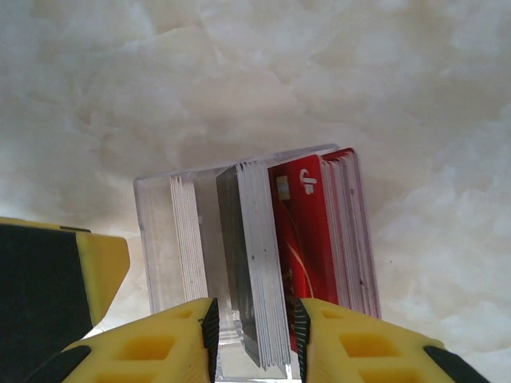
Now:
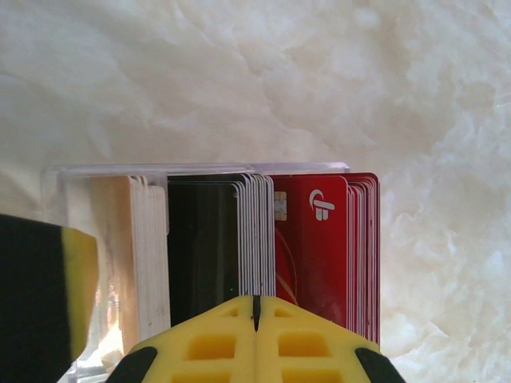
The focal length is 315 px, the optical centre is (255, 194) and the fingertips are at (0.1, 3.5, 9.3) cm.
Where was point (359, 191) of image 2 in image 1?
[336, 164]
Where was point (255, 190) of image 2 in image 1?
[251, 174]
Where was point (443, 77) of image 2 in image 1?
[504, 31]
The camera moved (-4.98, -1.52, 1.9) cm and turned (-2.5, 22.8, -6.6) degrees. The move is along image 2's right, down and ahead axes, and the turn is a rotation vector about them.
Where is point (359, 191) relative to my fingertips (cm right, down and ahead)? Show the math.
In image 1: (336, 164)
Lens distortion: small
With the camera's turn undone = (336, 164) rotated by (2.5, -22.8, 6.6) degrees = (213, 153)
Parallax in x = 213 − 359 = -146 px
Pixels from centre = 213 − 255 = -42 px
Depth = (focal length × move right − pixels from centre × move ahead) ÷ parallax = (315 × (-4.98) − (-42) × 1.9) ÷ (-146) = (-1568.7 − (-79.8)) ÷ (-146) = -1488.9 ÷ (-146) = 10.2 cm
Right of the camera = (x − centre x) × depth ÷ focal length = (359 − 255) × 10.2 ÷ 315 = 3.4 cm
Down from the camera = (y − centre y) × depth ÷ focal length = (191 − 194) × 10.2 ÷ 315 = -0.1 cm
From the fingertips = (right, down, depth) − fingertips = (3.4, -0.1, 10.2) − (0.1, 3.5, 9.3) = (3.3, -3.6, 0.9) cm
If I closed now, would that point be between the fingertips? no
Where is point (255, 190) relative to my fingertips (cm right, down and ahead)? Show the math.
In image 1: (251, 174)
Lens distortion: small
With the camera's turn undone = (251, 174) rotated by (2.5, -22.8, 6.6) degrees = (121, 149)
Parallax in x = 121 − 255 = -134 px
Pixels from centre = 121 − 255 = -134 px
Depth = (focal length × move right − pixels from centre × move ahead) ÷ parallax = (315 × (-4.98) − (-134) × 1.9) ÷ (-134) = (-1568.7 − (-254.6)) ÷ (-134) = -1314.1 ÷ (-134) = 9.8 cm
Right of the camera = (x − centre x) × depth ÷ focal length = (255 − 255) × 9.8 ÷ 315 = 0.0 cm
Down from the camera = (y − centre y) × depth ÷ focal length = (190 − 194) × 9.8 ÷ 315 = -0.1 cm
From the fingertips = (right, down, depth) − fingertips = (0.0, -0.1, 9.8) − (0.1, 3.5, 9.3) = (-0.1, -3.6, 0.5) cm
If I closed now, would that point be between the fingertips? no
